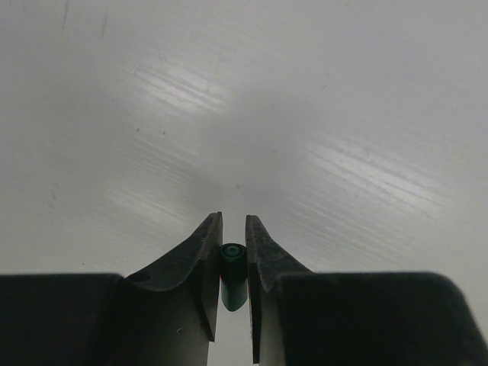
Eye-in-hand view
(1) I need the distance between the fingertips and the short dark-green pen cap seen at x=233, y=274. Reply in plain English.
Solution: I'd put it at 3.3 centimeters.
